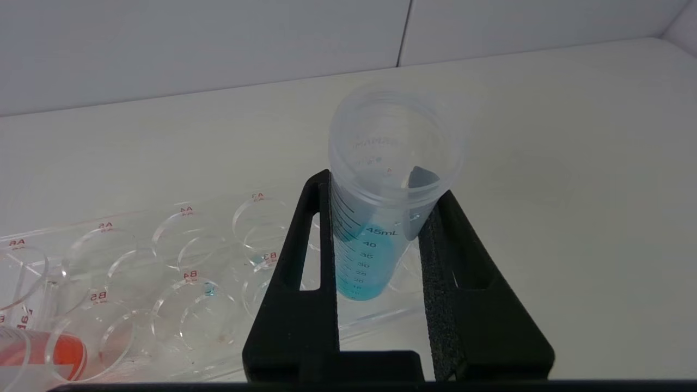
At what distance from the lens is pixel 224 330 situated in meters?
0.212

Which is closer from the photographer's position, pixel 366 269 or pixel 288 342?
pixel 288 342

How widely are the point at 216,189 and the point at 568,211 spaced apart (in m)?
0.292

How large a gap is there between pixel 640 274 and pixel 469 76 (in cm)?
25.2

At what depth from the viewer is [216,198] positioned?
27.4 cm

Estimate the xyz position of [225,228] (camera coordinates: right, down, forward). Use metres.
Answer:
(-0.088, 0.026, 0.257)

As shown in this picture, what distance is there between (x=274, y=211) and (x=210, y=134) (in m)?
0.105

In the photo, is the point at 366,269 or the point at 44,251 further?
the point at 44,251

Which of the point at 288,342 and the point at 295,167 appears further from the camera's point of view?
the point at 295,167

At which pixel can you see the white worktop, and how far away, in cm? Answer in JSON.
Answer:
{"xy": [572, 163], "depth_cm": 33.1}

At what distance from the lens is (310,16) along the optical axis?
319 millimetres

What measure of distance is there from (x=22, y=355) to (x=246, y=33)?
0.896 ft

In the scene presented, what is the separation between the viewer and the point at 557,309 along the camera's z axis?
24.2 centimetres

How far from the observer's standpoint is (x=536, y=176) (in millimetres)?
316

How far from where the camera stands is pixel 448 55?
1.332ft

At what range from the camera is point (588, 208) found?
0.299m

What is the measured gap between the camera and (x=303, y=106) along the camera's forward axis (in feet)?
1.137

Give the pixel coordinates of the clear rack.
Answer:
(163, 262)

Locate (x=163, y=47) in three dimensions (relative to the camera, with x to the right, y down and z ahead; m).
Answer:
(-0.157, -0.126, 0.301)
